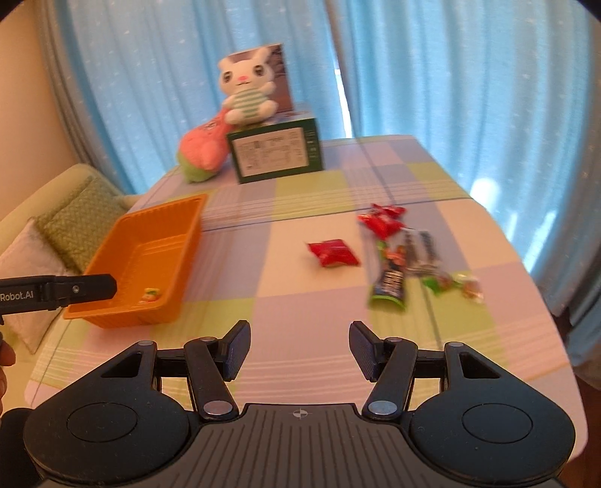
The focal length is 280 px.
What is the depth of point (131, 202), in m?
1.213
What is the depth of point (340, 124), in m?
0.792
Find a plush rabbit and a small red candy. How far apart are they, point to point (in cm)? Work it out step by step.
Plush rabbit: at (247, 80), depth ≈ 51.9 cm
Small red candy: at (332, 253), depth ≈ 37.4 cm
Difference across the image ≈ 41.6 cm
Depth difference = 51.9 - 37.4 = 14.5 cm
Straight-line distance = sqrt(difference across the image^2 + depth difference^2) = sqrt(41.6^2 + 14.5^2) = 44.1 cm
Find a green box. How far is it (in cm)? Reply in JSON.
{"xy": [280, 146], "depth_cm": 58.7}
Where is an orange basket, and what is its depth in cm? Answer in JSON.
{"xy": [149, 249], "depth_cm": 51.0}
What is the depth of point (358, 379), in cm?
26.6
